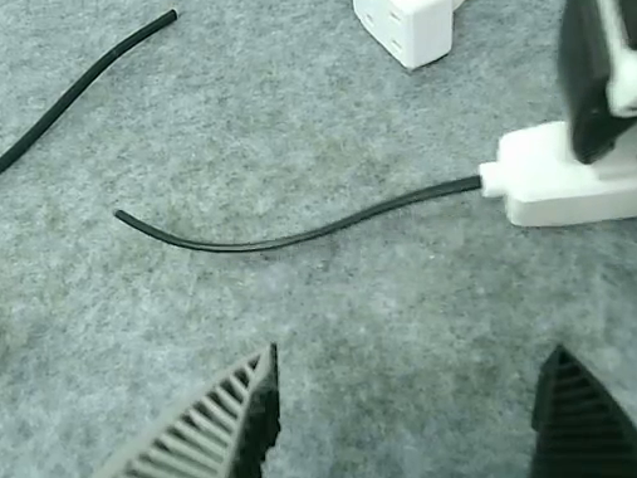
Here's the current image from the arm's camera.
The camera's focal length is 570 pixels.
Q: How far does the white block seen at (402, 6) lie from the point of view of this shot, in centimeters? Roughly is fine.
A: About 20 cm.
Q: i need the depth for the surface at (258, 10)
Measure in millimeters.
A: 260 mm from the camera.
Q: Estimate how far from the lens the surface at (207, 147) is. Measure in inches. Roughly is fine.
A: I'd estimate 9 in.
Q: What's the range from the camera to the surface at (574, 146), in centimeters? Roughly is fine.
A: Close to 15 cm.
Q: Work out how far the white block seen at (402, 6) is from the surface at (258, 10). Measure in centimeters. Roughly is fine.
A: It comes to 8 cm.
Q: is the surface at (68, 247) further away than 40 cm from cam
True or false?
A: false
